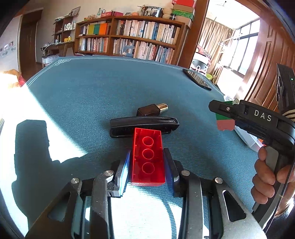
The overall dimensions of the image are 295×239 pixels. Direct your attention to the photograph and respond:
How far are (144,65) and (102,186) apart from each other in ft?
1.407

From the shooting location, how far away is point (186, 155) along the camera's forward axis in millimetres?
154

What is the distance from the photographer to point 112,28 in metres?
0.929

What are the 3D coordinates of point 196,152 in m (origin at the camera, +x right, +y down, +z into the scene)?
(0.079, 0.047, 0.161)

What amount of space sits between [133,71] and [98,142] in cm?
26.5

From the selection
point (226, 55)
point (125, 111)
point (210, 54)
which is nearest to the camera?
point (125, 111)

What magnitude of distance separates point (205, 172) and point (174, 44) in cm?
111.2

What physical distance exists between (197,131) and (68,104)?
243mm

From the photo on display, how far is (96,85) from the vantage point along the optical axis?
0.233m

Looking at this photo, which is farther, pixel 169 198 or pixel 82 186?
pixel 169 198

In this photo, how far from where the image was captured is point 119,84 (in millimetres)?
253

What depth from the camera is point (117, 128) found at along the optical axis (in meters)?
0.139

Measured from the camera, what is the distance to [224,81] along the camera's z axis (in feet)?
9.479

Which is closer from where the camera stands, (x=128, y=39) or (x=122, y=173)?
(x=122, y=173)

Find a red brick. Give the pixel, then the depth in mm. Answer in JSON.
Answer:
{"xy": [147, 156], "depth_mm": 116}

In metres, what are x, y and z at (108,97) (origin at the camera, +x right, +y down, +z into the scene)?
(-0.071, -0.050, 0.209)

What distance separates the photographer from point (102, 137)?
145mm

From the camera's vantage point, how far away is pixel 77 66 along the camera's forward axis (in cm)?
30.1
